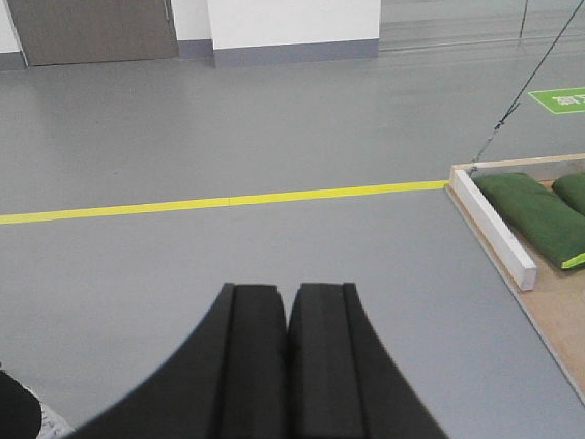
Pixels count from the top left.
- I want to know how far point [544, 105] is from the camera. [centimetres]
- 231.0 cm from the camera.
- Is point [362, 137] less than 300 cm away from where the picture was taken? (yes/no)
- Yes
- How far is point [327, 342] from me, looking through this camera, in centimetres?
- It's about 10.8 cm away.
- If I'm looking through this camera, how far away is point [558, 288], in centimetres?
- Its depth is about 134.4 cm.
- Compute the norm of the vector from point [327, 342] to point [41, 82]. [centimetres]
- My estimate is 326.2 cm.
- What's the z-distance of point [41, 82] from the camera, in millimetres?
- Somewhere near 2918 mm.
